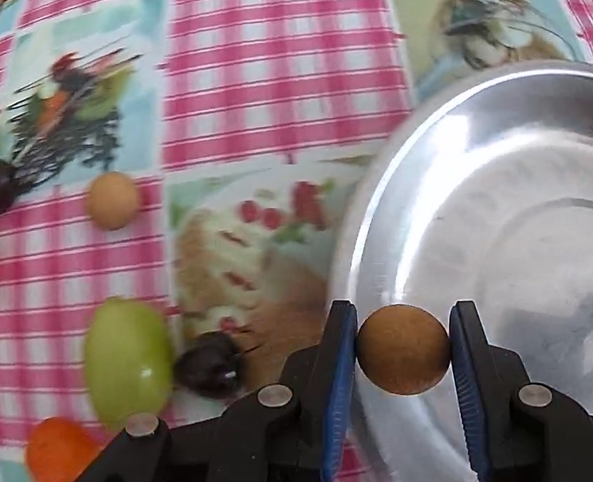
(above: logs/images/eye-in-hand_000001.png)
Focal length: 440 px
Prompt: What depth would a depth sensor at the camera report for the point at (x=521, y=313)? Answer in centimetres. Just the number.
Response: 17.1

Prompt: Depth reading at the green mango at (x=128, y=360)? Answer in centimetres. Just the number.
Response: 14.5

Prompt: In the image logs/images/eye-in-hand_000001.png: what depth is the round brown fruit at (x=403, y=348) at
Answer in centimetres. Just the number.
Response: 10.8

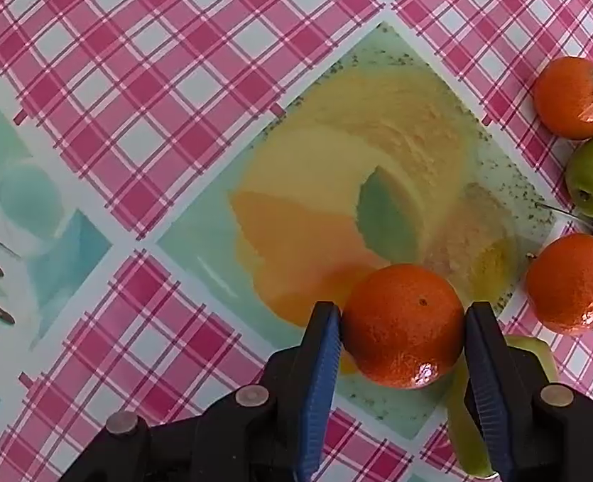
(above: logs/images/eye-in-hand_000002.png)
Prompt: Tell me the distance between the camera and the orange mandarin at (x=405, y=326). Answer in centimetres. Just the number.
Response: 11.4

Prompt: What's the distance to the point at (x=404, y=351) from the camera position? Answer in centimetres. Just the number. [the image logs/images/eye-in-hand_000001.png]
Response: 10.7

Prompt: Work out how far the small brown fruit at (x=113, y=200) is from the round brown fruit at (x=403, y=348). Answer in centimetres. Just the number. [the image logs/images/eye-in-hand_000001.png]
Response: 13.4

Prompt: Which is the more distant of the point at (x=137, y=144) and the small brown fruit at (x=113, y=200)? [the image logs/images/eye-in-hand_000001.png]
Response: point at (x=137, y=144)

